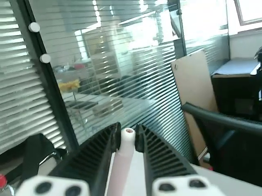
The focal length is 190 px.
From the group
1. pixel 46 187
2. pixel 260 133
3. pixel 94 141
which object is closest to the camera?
pixel 46 187

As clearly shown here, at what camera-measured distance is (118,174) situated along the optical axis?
132mm

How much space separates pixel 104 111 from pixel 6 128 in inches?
14.89

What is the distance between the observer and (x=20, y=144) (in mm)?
570

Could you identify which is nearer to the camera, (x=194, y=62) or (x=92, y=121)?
(x=92, y=121)

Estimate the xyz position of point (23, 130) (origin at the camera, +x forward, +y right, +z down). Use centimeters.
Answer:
(60.4, -34.0, 11.2)

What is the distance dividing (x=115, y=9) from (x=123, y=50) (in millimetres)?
179

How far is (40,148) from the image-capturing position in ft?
1.628

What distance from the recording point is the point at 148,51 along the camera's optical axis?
101.9 centimetres

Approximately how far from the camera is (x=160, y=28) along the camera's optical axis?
1.069 m

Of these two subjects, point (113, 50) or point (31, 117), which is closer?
point (31, 117)

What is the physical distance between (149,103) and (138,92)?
0.113 metres

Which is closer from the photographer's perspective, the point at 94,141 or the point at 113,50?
the point at 94,141

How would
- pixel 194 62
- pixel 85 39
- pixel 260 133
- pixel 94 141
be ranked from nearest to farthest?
pixel 94 141 < pixel 260 133 < pixel 85 39 < pixel 194 62

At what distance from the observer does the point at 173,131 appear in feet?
4.048

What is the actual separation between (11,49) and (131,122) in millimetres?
610

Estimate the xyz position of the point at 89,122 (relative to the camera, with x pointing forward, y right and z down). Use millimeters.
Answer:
(793, -165, 116)

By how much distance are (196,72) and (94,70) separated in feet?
2.448

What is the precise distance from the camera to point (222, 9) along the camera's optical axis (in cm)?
160.1

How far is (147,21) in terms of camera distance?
38.97 inches

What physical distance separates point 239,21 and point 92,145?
1947 millimetres

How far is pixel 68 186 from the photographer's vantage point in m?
0.074

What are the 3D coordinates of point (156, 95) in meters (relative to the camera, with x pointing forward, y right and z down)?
(1.090, 0.165, 0.001)
